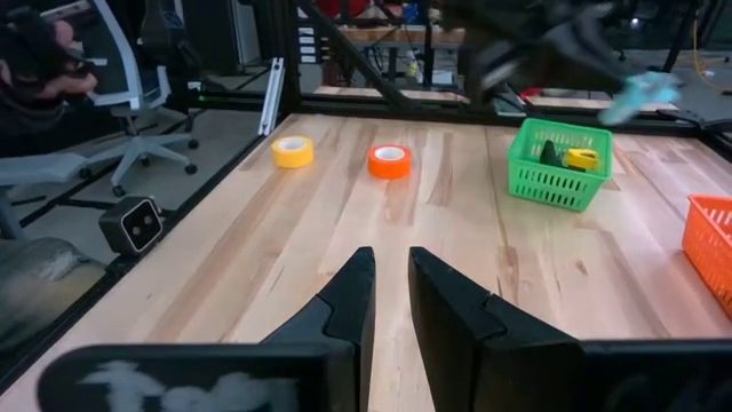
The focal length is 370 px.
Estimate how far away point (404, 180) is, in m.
0.52
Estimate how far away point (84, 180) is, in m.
2.26
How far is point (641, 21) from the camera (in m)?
3.52
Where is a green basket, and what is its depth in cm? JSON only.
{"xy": [557, 187], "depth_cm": 44.0}
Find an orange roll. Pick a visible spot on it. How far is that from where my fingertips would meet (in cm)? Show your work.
Where the fingertips would meet: pixel (399, 265), depth ≈ 10.9 cm
Orange roll: pixel (390, 156), depth ≈ 54.5 cm
Forward = object depth − fingertip depth = 54.5 − 10.9 = 43.6 cm
Right of the fingertips ≈ 2.9 cm
Down from the fingertips ≈ -8.6 cm
Distance = √(forward² + right² + down²) = √(43.6² + 2.9² + (-8.6)²) = 44.5 cm
